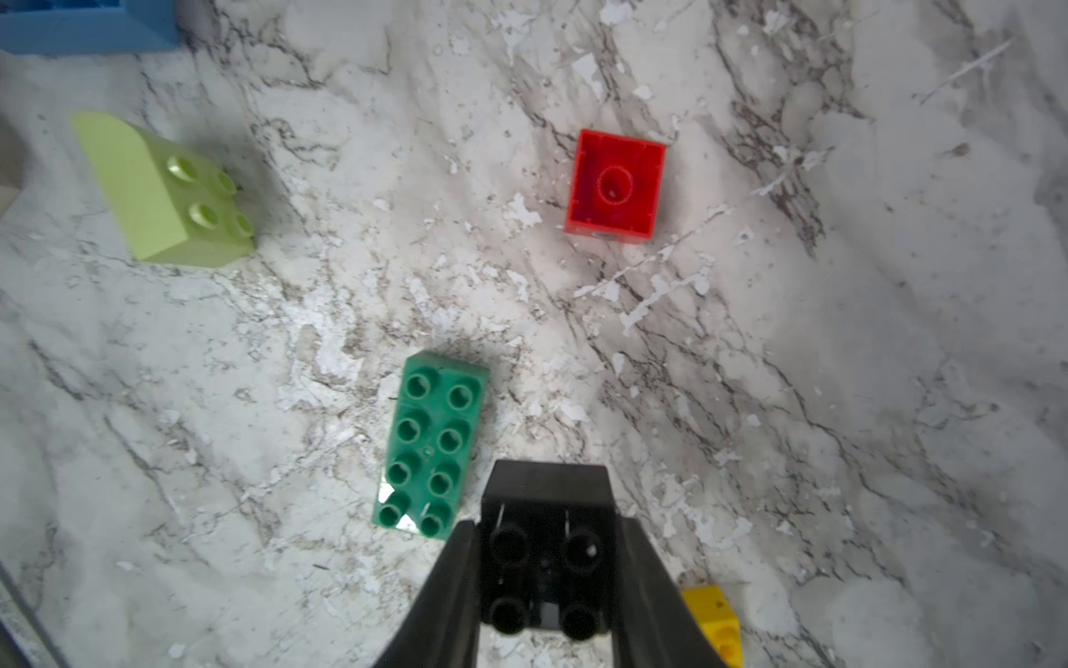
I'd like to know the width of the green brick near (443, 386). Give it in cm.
Approximately 3.1 cm

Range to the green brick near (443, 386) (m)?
Approximately 0.141 m

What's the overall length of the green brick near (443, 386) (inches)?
Approximately 2.5 in

